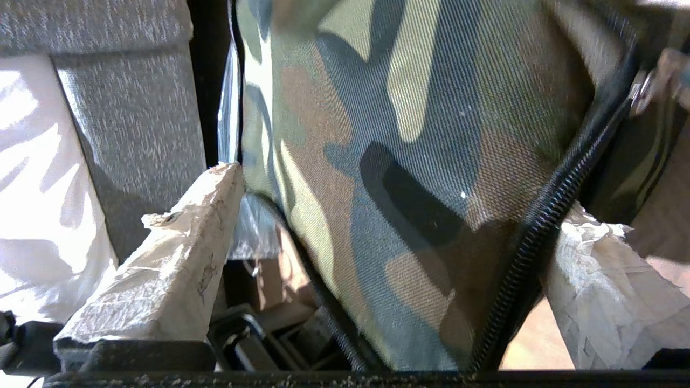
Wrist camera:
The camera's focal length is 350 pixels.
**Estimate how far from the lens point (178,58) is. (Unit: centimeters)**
Its depth is about 66.6 centimeters.

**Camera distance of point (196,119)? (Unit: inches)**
I'd say 28.9 inches.

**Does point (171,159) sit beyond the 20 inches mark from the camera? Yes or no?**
Yes

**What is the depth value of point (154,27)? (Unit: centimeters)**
It's 59.7 centimeters away.

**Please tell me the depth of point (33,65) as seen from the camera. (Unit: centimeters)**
Somewhere near 54.5 centimeters.

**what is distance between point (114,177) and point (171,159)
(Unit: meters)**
It's about 0.108 meters.

